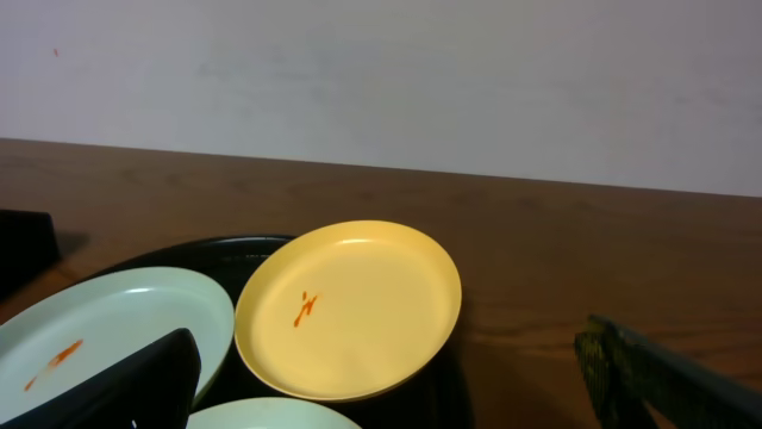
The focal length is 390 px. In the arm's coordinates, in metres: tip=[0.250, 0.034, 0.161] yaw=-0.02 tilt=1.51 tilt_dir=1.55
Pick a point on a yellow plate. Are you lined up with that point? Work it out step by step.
Yellow plate: pixel (351, 303)
Going straight down, the gripper lands: below the image
Error right in the image ≈ -0.024 m
Error up in the image ≈ 0.190 m
Image right, in the arm's axes = (cos(yaw), sin(yaw)) = (cos(-0.02), sin(-0.02)) = (1.000, -0.020)
Image up, in the arm's axes = (-sin(yaw), cos(yaw)) = (0.020, 1.000)
Move = error right × image right + error up × image up = -0.024 × (1.000, -0.020) + 0.190 × (0.020, 1.000) = (-0.020, 0.190) m
Goal = tip + move = (0.250, 0.034) + (-0.020, 0.190) = (0.230, 0.224) m
Length of the move = √((-0.020)² + 0.190²) = 0.191 m
Lined up (within 0.02 m)? 0.191 ≥ 0.02, so no
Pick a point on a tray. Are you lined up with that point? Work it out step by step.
Tray: pixel (204, 253)
Going straight down, the gripper lands: below the image
Error right in the image ≈ -0.181 m
Error up in the image ≈ 0.260 m
Image right, in the arm's axes = (cos(yaw), sin(yaw)) = (cos(-0.02), sin(-0.02)) = (1.000, -0.020)
Image up, in the arm's axes = (-sin(yaw), cos(yaw)) = (0.020, 1.000)
Move = error right × image right + error up × image up = -0.181 × (1.000, -0.020) + 0.260 × (0.020, 1.000) = (-0.176, 0.264) m
Goal = tip + move = (0.250, 0.034) + (-0.176, 0.264) = (0.074, 0.298) m
Length of the move = √((-0.176)² + 0.264²) = 0.317 m
Lined up (within 0.02 m)? 0.317 ≥ 0.02, so no
